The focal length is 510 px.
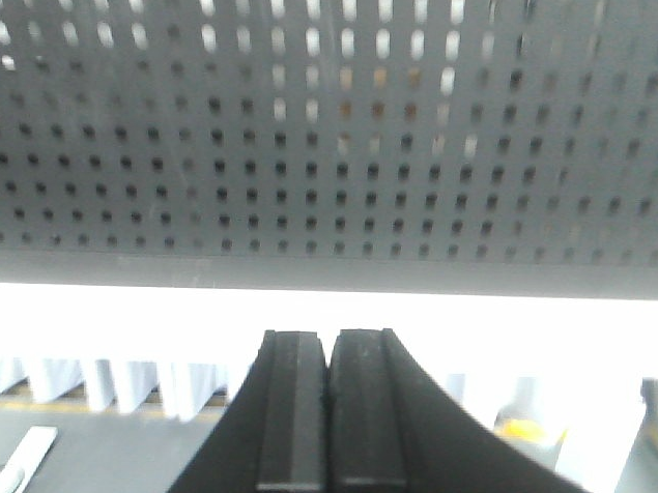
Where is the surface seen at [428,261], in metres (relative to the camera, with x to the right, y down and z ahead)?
(0.057, 0.009, 0.292)

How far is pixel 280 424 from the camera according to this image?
0.079 meters

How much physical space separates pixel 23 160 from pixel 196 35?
0.378 ft

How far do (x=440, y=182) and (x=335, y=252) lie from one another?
2.75 inches

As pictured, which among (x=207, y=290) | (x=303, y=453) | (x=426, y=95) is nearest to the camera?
(x=303, y=453)

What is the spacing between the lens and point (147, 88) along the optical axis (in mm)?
248

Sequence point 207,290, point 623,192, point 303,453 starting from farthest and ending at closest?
point 207,290
point 623,192
point 303,453

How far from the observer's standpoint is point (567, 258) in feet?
0.947

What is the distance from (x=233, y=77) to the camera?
0.245 m

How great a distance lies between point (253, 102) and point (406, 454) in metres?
0.210

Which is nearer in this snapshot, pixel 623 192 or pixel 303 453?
pixel 303 453

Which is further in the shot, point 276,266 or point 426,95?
point 276,266

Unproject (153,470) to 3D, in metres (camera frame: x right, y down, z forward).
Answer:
(-0.388, 0.497, 1.159)

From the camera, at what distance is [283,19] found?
0.762ft

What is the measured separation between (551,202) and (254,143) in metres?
0.159

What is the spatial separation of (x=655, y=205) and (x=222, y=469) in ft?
0.925

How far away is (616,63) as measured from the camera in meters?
0.239

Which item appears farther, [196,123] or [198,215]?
[198,215]

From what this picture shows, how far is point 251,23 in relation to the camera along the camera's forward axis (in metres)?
0.233

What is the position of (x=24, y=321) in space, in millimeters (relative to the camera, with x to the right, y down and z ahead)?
(-174, 43, 296)

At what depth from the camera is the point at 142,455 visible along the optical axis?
3.818 ft

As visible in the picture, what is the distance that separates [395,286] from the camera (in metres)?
0.300

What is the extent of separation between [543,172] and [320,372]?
0.213 meters
